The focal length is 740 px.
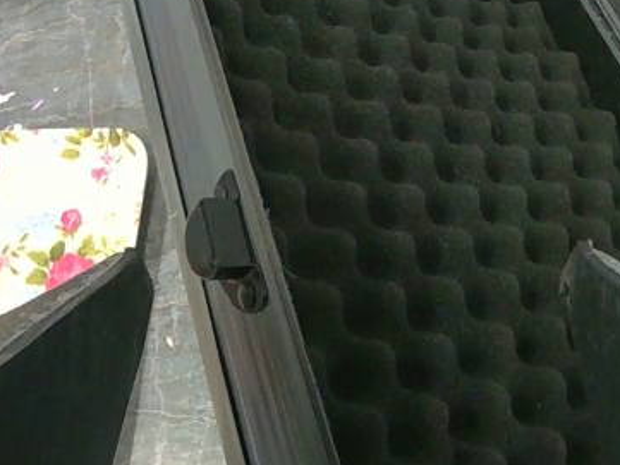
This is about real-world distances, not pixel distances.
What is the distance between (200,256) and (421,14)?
17.4 centimetres

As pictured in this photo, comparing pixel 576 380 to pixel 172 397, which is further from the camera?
pixel 172 397

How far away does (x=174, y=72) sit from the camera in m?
0.198

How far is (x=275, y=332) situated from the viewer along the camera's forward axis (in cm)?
15.9

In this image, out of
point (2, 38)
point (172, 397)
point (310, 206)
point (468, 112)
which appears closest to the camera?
point (310, 206)

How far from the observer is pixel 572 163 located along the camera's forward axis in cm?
28.9

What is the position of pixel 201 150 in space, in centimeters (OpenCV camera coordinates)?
(-2.6, -2.1, 18.4)

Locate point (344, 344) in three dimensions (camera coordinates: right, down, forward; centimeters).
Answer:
(0.9, 2.8, 18.8)

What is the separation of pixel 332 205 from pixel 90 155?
0.746ft

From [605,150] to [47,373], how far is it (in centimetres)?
24.9

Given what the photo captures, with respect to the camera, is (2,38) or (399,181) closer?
(399,181)

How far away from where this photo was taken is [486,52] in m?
0.295

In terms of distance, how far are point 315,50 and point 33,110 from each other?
0.776 feet

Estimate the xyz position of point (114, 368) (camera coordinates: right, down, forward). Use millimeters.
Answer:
(-33, 23, 130)

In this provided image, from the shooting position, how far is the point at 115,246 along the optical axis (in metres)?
0.379

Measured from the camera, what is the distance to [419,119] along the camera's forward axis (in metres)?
0.252

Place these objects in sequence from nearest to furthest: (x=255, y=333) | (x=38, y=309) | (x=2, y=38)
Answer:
(x=38, y=309)
(x=255, y=333)
(x=2, y=38)

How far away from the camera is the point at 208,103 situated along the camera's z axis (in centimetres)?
18.2

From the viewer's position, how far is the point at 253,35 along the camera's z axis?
235 millimetres

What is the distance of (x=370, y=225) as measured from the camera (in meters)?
0.214

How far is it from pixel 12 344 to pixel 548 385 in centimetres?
16.3

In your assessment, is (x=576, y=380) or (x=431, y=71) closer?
(x=576, y=380)

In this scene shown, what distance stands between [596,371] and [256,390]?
70 millimetres
